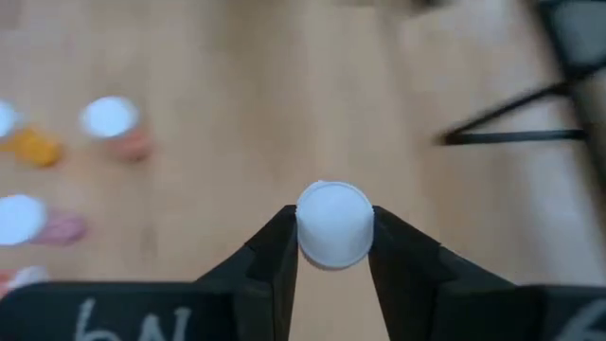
- A bar sliding in from the right side of the image would reach which one last, the pink white-capped bottle @ 34,224 or the white cap @ 335,213?
Options: the pink white-capped bottle | the white cap
- the pink white-capped bottle
- If you listed the objects in the order a Hebrew reader scans a line, which comes first, the white cap @ 335,213 or the pink white-capped bottle @ 34,224?
Options: the pink white-capped bottle | the white cap
- the white cap
